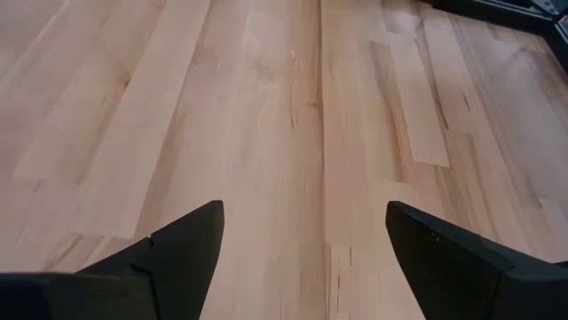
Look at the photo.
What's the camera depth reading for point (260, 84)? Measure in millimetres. approximately 291 millimeters
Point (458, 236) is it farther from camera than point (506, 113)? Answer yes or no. no
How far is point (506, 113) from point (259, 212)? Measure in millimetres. approximately 337 millimeters
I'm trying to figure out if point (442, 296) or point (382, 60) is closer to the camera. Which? point (442, 296)
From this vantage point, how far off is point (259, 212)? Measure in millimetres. approximately 225 millimeters
